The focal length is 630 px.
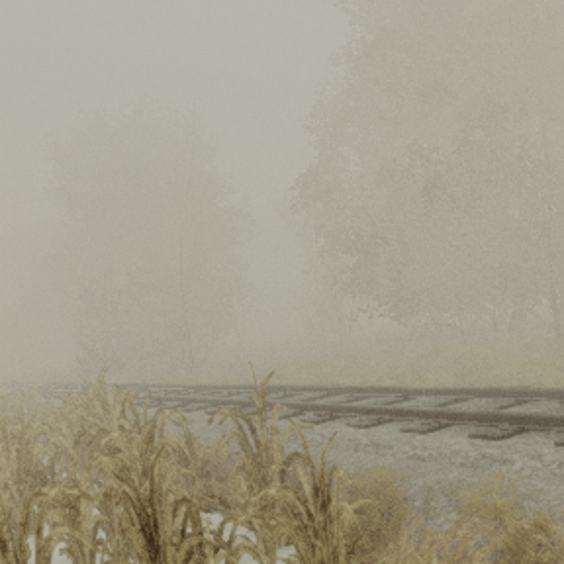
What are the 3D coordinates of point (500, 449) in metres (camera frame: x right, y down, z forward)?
(2.27, 1.81, 6.70)

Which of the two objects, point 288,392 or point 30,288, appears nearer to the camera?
point 288,392

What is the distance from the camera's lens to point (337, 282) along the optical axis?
2978 cm

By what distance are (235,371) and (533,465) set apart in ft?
60.3

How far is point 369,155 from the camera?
1189 inches

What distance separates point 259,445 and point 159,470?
1608 mm

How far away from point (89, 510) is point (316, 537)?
240cm

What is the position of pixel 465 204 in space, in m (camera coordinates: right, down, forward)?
(5.81, -2.21, 22.47)

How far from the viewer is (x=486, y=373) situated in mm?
15196

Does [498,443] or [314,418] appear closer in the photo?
[498,443]

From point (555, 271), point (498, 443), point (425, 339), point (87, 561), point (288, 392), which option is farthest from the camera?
point (425, 339)

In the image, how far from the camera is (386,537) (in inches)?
226

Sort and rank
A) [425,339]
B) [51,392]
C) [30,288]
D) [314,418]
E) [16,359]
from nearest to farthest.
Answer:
[314,418] → [51,392] → [425,339] → [16,359] → [30,288]

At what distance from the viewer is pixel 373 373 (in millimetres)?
17049

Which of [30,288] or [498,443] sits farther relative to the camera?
[30,288]

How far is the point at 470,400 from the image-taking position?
9.84 metres

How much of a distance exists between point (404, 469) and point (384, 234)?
2219 cm

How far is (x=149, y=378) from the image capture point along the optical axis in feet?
75.6

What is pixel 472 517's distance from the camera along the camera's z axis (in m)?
5.43
